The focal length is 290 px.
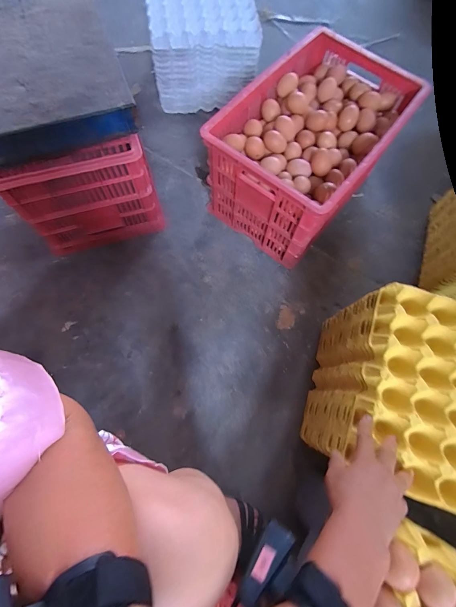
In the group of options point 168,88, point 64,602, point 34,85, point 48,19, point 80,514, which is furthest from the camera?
point 168,88

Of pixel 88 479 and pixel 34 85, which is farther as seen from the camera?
pixel 34 85

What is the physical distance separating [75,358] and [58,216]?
13.13 inches

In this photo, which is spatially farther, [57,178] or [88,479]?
[57,178]

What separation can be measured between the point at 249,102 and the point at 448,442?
748 mm

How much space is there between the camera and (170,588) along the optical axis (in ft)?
0.667

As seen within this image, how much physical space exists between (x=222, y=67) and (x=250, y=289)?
655 millimetres

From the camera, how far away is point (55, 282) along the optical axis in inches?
30.33

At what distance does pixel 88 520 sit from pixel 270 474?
1.779ft

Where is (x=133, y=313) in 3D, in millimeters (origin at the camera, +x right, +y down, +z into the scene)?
(-241, 26, 740)

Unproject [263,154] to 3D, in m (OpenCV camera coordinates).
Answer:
(0.082, -0.346, 0.677)

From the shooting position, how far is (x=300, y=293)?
77.7 cm

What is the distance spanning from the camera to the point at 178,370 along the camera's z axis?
27.44 inches

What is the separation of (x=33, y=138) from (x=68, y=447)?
1.773 feet

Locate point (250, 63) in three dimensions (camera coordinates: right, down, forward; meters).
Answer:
(0.065, -0.698, 0.845)

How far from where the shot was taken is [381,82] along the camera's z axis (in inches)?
27.58

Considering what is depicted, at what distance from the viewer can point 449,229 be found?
707 mm

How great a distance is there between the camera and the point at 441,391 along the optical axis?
43.4 cm

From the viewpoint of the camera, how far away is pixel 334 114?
0.685 meters

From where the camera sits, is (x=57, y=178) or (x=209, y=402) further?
(x=209, y=402)

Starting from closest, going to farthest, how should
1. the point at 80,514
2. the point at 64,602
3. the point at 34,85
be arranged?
the point at 64,602 < the point at 80,514 < the point at 34,85

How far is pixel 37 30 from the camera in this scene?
0.563 m

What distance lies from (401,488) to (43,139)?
2.571 feet
